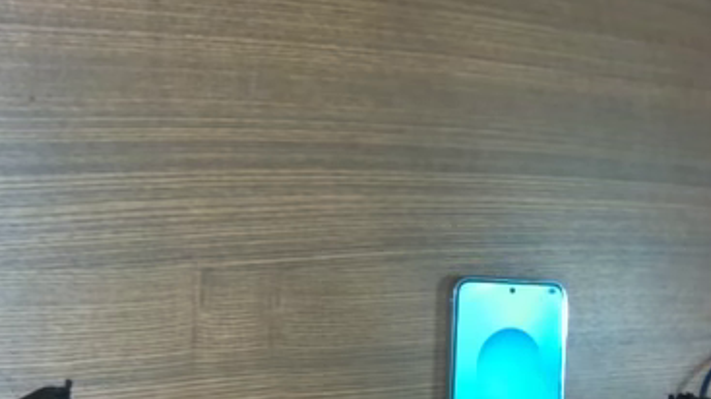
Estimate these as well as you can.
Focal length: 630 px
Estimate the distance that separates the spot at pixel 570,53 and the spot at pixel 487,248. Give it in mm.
About 135 millimetres, straight-line.
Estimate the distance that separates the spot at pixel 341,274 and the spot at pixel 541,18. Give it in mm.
About 198 millimetres, straight-line.
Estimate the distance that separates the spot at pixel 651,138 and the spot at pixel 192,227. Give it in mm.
About 289 millimetres, straight-line.
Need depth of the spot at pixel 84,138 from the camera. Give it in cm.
About 29.1 centimetres.
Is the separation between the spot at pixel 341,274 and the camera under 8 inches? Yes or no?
no
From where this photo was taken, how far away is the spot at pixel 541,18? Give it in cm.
Roughly 37.7 centimetres from the viewpoint.
